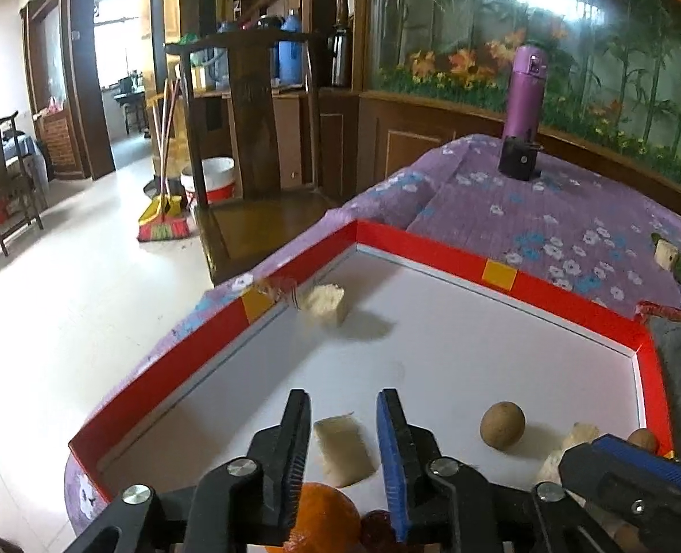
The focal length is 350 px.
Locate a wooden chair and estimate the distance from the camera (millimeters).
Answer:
(258, 162), 973 millimeters

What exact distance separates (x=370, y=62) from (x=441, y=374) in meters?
1.483

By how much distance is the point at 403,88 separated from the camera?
1.313m

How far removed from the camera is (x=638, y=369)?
182 mm

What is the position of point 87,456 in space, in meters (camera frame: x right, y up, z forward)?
(-0.114, -0.077, 0.113)

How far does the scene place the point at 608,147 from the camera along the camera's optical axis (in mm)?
1012

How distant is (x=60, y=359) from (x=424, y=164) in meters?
1.459

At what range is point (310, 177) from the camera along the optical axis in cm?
144.8

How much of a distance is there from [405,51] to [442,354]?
1449 millimetres

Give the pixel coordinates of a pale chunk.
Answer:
(344,451)

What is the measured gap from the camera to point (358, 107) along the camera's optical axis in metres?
1.391

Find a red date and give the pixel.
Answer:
[387, 537]

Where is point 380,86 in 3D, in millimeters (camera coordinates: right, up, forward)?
(167, 817, 1355)

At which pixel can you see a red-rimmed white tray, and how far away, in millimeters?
(531, 289), 235 millimeters

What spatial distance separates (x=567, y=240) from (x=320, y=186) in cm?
83.5

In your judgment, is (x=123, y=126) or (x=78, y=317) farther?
(x=123, y=126)

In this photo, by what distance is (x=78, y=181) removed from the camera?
2878 millimetres

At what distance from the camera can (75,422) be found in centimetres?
85.9

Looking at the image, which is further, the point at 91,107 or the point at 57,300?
the point at 91,107

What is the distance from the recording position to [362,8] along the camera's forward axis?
1149mm

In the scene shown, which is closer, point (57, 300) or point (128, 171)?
point (57, 300)

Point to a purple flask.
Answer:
[526,86]
